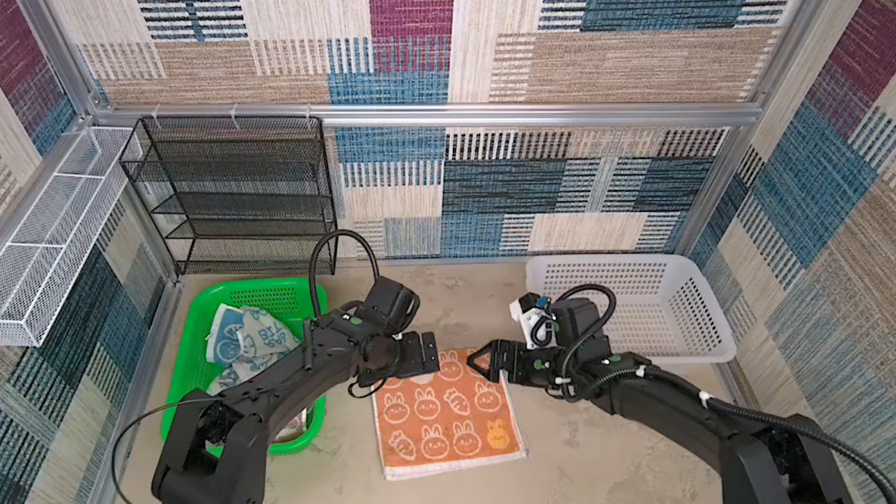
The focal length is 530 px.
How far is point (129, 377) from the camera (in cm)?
108.5
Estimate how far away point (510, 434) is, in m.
0.951
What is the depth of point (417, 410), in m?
0.977
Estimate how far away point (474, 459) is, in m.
0.924
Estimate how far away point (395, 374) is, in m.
0.822
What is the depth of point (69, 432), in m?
0.888
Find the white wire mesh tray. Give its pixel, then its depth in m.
(20, 300), 0.716 m
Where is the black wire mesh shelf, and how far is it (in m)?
(221, 194), 1.114 m
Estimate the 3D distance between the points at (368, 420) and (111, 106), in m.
0.723
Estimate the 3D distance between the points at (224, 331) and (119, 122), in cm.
41.9
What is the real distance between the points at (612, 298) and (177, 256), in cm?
96.6
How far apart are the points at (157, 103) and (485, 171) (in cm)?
63.3
